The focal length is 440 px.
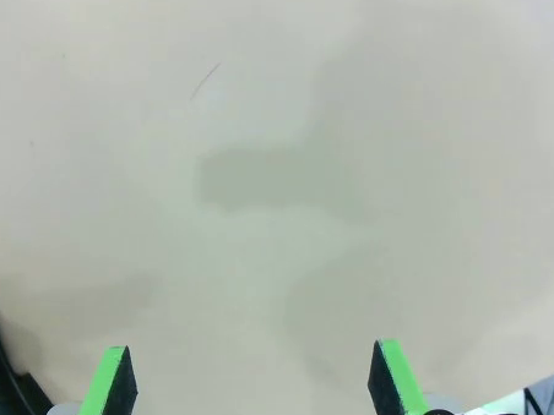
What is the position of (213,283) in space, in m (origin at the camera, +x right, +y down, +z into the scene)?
(-0.041, 0.049, 0.285)

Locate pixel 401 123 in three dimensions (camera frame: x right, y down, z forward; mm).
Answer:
(72, -49, 249)

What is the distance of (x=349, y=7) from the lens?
22.7 centimetres

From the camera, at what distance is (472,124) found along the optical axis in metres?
0.249

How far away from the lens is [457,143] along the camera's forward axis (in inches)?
9.96

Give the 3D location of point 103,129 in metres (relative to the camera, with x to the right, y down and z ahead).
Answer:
(-0.103, -0.048, 0.249)

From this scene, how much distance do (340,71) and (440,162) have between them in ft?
0.267

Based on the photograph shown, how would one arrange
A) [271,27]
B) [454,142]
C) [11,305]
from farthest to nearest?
[11,305] → [454,142] → [271,27]

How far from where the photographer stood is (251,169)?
0.849 feet

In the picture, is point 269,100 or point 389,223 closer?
point 269,100

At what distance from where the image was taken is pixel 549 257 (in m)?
0.280

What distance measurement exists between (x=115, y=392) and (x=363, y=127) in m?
0.196

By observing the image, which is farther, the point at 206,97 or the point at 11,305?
the point at 11,305

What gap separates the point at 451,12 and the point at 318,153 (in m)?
0.116

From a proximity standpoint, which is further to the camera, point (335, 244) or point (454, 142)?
point (335, 244)

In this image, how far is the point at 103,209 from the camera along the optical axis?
10.51 inches

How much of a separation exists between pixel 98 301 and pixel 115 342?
0.036 meters

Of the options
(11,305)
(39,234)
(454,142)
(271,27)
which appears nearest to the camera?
(271,27)

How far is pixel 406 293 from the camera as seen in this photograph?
28.8 centimetres

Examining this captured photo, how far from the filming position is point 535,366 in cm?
31.6

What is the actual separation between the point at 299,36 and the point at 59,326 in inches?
10.34

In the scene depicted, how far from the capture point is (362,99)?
0.245 meters

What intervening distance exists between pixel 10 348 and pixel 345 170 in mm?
298
